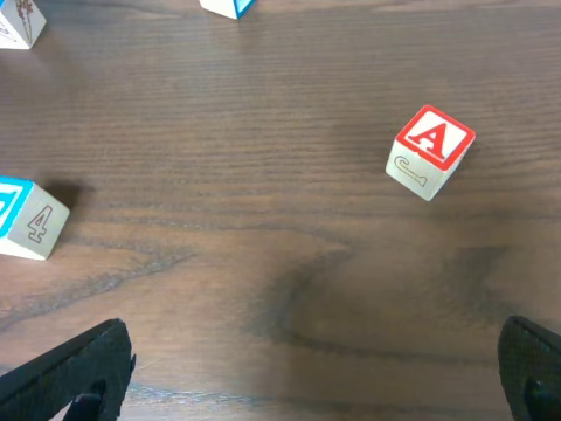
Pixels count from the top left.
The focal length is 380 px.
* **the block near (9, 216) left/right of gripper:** Left.
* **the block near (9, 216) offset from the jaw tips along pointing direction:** 7.9 centimeters.
